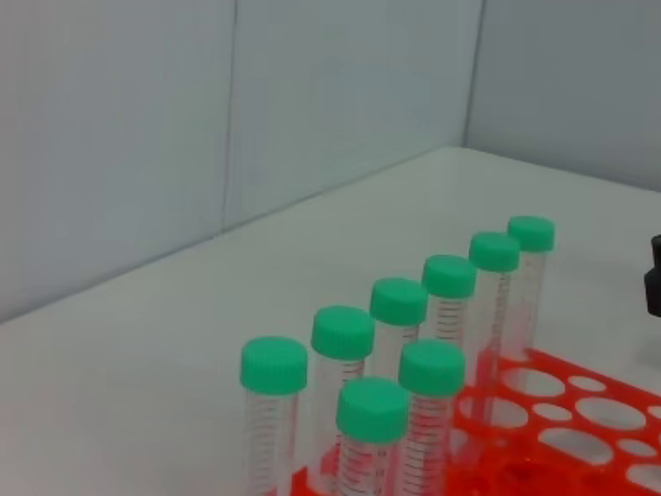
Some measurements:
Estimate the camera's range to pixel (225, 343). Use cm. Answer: 57.6 centimeters.
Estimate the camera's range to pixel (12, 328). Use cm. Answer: 56.9 centimeters.
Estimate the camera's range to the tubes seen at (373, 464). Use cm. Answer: 29.7 centimeters.
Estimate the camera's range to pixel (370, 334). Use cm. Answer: 33.9 centimeters.
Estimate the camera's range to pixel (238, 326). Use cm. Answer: 59.8 centimeters.
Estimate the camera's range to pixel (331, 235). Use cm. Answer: 75.4 centimeters.
